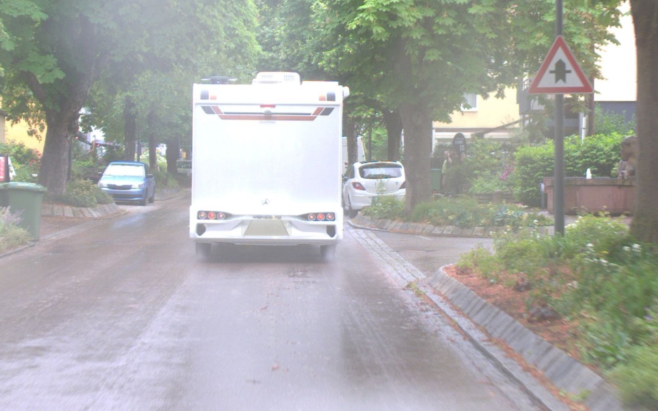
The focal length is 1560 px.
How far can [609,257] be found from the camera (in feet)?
48.9

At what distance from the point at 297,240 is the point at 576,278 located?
7609mm

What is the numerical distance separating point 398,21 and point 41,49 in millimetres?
11142

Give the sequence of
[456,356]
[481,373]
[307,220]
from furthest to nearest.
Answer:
1. [307,220]
2. [456,356]
3. [481,373]

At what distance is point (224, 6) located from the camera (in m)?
36.9

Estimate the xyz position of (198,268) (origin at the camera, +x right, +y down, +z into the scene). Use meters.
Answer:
(-1.78, 0.86, 21.38)

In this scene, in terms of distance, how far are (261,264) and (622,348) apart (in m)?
12.5

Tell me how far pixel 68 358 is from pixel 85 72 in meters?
29.3

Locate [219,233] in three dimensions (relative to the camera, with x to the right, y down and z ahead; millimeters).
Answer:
(-1566, 397, 22381)

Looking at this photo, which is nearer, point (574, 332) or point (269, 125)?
point (574, 332)

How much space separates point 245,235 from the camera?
73.5ft

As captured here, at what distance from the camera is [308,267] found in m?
22.5

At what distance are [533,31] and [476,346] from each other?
1789 centimetres

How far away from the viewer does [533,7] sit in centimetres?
3258

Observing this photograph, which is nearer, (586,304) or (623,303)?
(623,303)

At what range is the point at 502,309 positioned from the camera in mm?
14259

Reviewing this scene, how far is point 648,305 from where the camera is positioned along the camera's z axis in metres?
10.1

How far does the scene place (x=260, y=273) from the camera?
22.4 meters

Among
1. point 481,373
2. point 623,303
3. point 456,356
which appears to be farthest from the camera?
point 456,356

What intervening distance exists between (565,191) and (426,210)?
6369mm

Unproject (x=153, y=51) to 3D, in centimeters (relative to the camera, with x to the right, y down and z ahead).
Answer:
(-446, -389, 3959)

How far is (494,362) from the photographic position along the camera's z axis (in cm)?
1179
